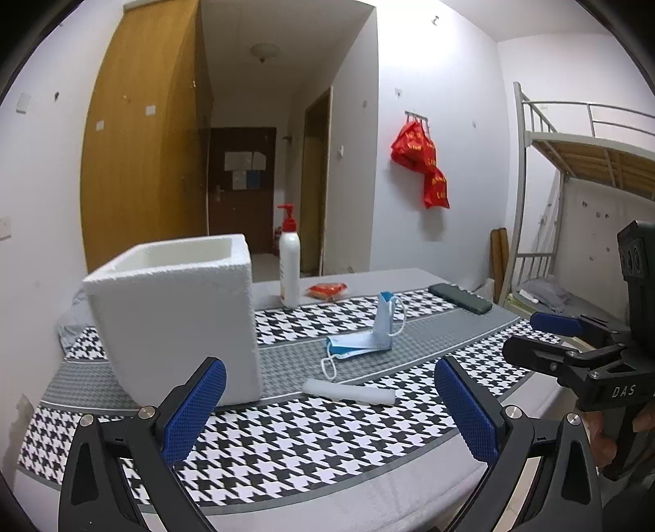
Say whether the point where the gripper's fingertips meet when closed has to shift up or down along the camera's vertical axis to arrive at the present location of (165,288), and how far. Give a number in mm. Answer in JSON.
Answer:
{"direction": "up", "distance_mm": 31}

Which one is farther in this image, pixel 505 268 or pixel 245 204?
pixel 245 204

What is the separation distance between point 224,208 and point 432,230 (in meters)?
3.08

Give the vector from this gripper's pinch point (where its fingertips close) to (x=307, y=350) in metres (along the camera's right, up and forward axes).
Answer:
(-0.033, -0.063, 0.233)

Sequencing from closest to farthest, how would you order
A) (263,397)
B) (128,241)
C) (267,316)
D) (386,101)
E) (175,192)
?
(263,397) → (267,316) → (128,241) → (386,101) → (175,192)

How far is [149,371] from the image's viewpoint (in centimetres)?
19.7

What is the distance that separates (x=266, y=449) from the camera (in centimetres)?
19.9

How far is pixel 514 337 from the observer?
0.12m

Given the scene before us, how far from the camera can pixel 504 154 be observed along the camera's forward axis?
1777mm

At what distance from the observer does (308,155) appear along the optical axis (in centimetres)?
265.7

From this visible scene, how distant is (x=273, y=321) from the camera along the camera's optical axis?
1.447 feet

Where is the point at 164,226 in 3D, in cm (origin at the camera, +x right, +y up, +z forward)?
(-98.9, 35.2, 124.8)

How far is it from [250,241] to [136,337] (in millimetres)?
3899

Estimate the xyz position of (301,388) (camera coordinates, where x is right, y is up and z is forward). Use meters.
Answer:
(-0.034, -0.127, 0.287)

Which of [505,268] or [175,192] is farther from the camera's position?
[505,268]

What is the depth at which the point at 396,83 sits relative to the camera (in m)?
1.23

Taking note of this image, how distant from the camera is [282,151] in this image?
3.53m

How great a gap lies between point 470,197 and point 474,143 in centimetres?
49.3

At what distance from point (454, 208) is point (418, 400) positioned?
186.0 centimetres

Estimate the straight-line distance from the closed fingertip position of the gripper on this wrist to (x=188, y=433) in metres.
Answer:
0.08

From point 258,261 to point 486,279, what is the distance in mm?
2985

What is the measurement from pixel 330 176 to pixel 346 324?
6.321 feet

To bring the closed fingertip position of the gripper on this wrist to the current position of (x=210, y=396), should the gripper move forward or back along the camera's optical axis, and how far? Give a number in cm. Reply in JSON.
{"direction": "back", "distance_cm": 4.1}

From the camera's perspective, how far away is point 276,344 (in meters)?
0.38

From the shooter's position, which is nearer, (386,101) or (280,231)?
(386,101)

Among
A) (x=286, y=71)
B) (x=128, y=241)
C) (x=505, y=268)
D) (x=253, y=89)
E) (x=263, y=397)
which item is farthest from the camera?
(x=253, y=89)

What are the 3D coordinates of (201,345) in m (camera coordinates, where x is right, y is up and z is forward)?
(-0.121, -0.057, 0.211)
